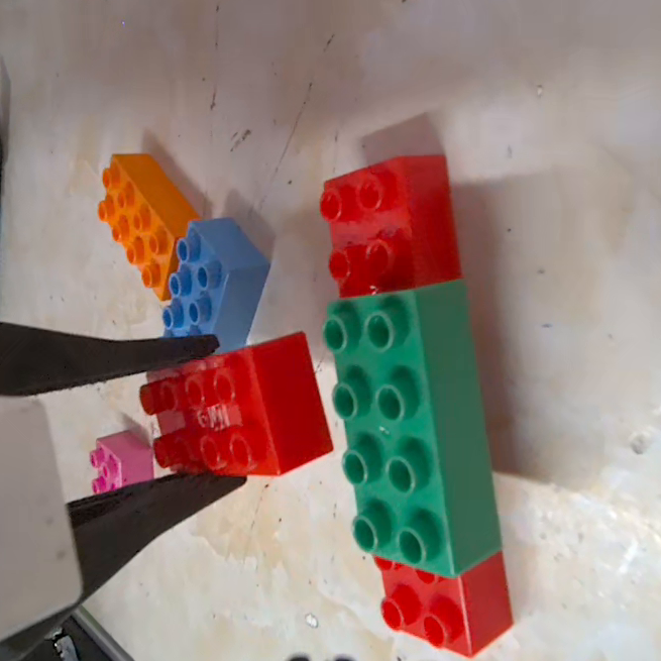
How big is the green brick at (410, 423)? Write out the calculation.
Physical size ≈ 6.3 cm
Edges: (392, 294), (431, 572)
Size in the image = √((431 − 392)² + (572 − 294)²) = 281 px
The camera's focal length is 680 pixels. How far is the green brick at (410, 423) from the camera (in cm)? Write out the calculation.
Distance from the camera = focal length × physical size / size in the image = 680 × 6.3 / 281 = 15.2 cm
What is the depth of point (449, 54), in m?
0.186
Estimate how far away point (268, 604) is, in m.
0.298
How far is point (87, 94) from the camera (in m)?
0.367
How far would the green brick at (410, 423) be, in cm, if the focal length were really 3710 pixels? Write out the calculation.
Distance from the camera = focal length × physical size / size in the image = 3710 × 6.3 / 281 = 83.2 cm
